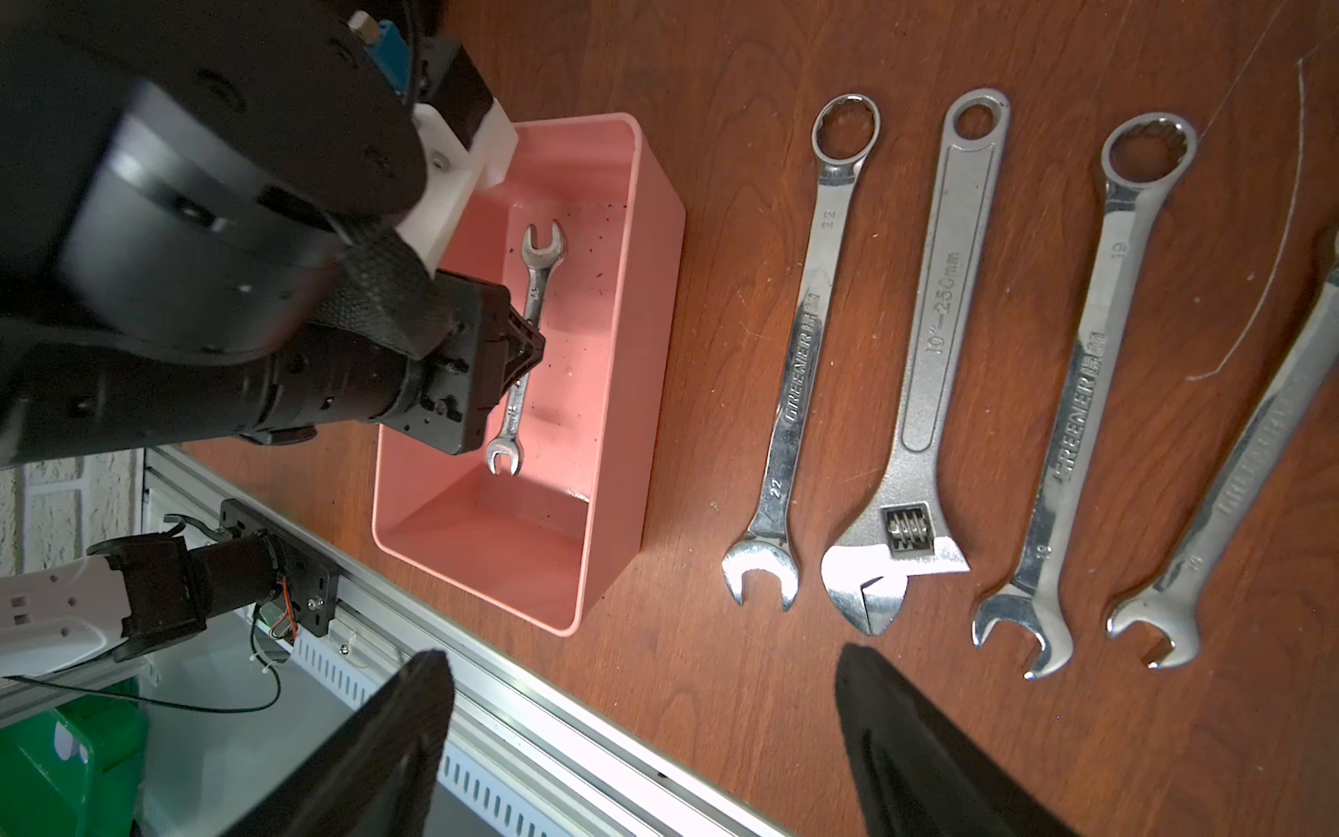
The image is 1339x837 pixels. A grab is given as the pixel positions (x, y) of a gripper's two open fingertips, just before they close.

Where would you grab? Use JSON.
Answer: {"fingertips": [[878, 370], [983, 395]]}

